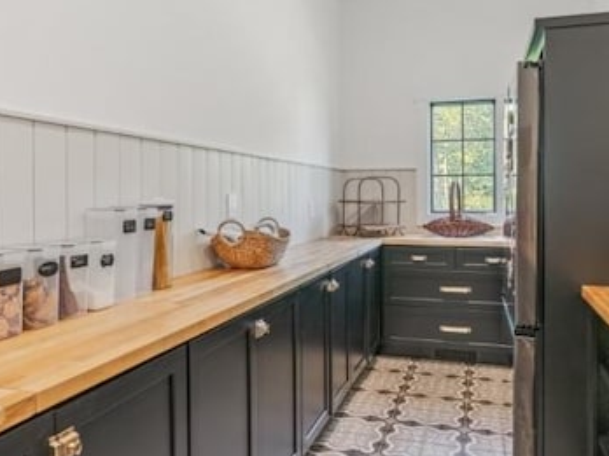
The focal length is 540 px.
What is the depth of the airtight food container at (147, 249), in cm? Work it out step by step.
Edges: (148, 205), (147, 292)
True size ≈ 30.1 cm
Apparent size = √((148 - 147)² + (292 - 205)²) = 87 px
Distance from the camera = focal length × true size / apparent size = 540 × 30.1 / 87 = 186.8 cm
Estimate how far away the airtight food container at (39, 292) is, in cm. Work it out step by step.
Edges: (41, 246), (41, 327)
True size ≈ 21.0 cm
Apparent size = 327 - 246 = 81 px
Distance from the camera = focal length × true size / apparent size = 540 × 21.0 / 81 = 140.0 cm
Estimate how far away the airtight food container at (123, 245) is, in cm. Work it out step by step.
Edges: (116, 206), (116, 300)
True size ≈ 30.4 cm
Apparent size = 300 - 206 = 94 px
Distance from the camera = focal length × true size / apparent size = 540 × 30.4 / 94 = 174.6 cm
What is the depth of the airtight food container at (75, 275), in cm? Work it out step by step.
Edges: (74, 242), (73, 317)
True size ≈ 20.8 cm
Apparent size = √((74 - 73)² + (317 - 242)²) = 75 px
Distance from the camera = focal length × true size / apparent size = 540 × 20.8 / 75 = 149.8 cm
